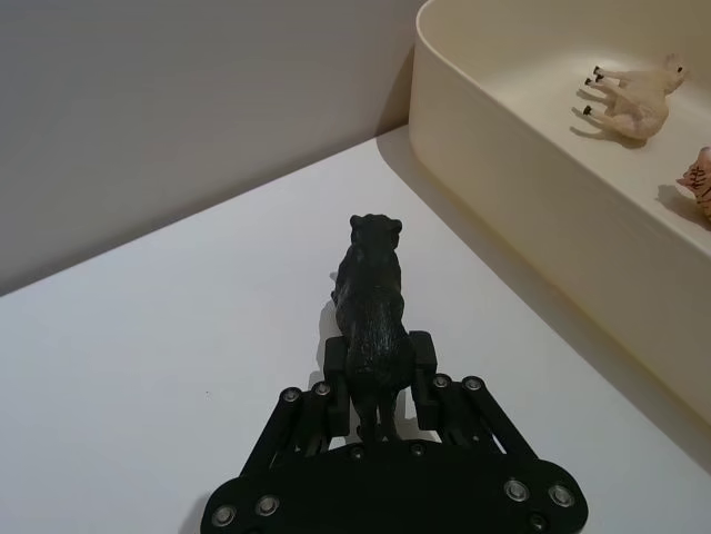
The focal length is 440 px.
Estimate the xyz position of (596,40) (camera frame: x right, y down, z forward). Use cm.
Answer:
(18.6, -17.2, 33.9)

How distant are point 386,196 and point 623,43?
243 mm

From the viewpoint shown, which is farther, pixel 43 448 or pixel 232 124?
pixel 232 124

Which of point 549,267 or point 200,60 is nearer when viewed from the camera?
point 200,60

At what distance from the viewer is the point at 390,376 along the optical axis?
0.151 m

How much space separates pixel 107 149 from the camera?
18.2 centimetres

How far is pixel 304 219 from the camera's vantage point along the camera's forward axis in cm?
24.9

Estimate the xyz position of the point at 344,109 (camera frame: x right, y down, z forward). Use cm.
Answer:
(-0.8, -9.0, 26.2)

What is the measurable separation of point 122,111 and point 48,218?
59 millimetres

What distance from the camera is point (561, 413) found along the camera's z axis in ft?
0.637

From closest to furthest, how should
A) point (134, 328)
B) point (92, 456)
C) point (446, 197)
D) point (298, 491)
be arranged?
1. point (298, 491)
2. point (92, 456)
3. point (134, 328)
4. point (446, 197)

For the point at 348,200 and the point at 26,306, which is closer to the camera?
the point at 26,306

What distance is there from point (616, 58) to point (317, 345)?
332 mm

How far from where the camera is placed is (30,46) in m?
0.141

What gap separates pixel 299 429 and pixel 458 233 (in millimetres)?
152

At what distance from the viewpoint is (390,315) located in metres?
0.160

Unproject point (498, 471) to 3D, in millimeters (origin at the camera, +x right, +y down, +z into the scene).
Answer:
(35, 53, 109)

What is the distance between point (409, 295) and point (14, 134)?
0.177 metres

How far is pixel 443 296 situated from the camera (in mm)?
226

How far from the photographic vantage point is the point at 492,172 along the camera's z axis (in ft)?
0.717

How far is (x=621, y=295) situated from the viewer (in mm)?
189

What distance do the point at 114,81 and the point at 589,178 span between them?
0.186 m

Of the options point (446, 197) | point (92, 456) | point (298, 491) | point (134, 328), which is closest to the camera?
point (298, 491)
